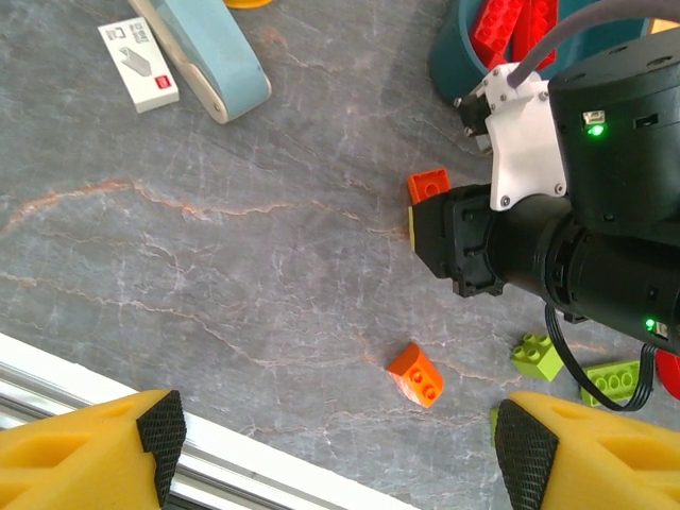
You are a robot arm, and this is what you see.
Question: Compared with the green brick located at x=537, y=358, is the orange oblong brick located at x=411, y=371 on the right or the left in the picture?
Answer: Left.

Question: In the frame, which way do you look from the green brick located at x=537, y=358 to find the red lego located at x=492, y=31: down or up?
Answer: Up.

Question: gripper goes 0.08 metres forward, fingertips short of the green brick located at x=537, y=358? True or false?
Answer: True.

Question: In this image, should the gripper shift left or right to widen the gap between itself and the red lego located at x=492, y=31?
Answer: Left.

